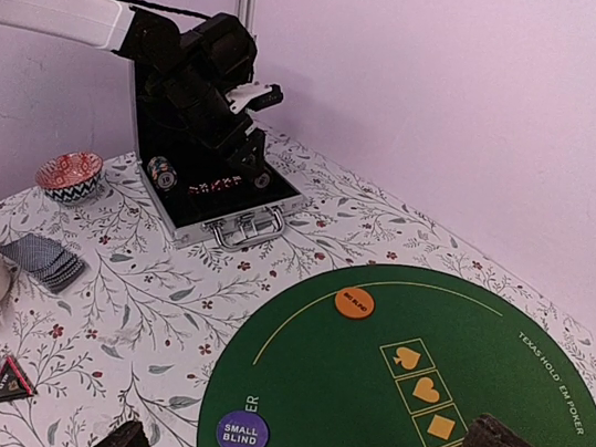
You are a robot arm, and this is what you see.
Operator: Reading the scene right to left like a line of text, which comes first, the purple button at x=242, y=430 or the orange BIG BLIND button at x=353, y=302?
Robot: The orange BIG BLIND button
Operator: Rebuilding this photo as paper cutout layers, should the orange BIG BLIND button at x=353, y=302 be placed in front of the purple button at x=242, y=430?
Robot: No
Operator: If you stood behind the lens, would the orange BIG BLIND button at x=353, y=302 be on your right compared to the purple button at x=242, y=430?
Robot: Yes
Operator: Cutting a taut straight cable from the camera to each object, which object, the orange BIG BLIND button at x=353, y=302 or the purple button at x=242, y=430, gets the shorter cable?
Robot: The purple button
